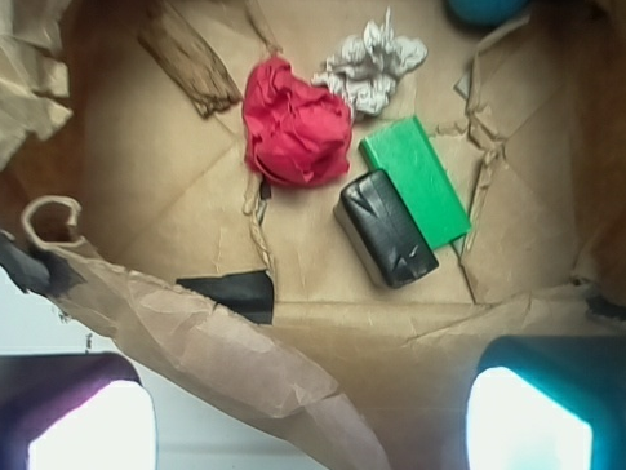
1. Estimate the distance from the camera to pixel (103, 27).
a. 0.093 m
b. 0.197 m
b
2. Compute the depth of the red paper near (296, 125) in camera coordinates.
a. 0.277 m
b. 0.157 m
b
3. distance from camera to pixel (600, 181)?
a. 0.203 m
b. 0.117 m
c. 0.350 m
a
